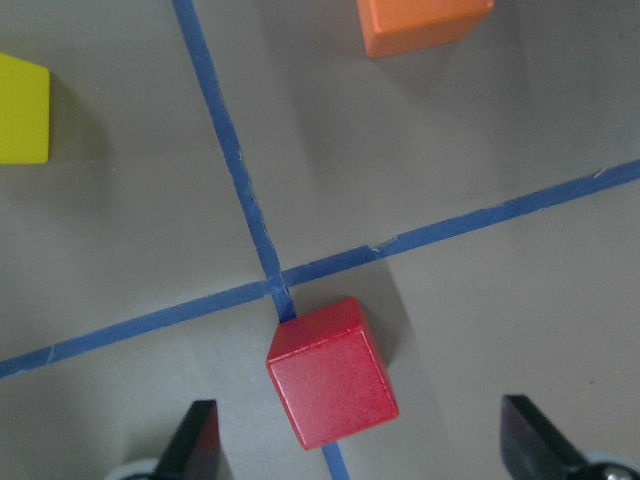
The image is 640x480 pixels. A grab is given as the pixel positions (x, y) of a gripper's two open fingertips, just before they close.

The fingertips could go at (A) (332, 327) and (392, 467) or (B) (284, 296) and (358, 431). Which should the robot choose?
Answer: B

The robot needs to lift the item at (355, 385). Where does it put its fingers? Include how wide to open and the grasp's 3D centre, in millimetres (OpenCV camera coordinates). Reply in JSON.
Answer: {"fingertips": [[269, 386], [398, 337]], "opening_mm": 73, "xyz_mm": [4, 66, 242]}

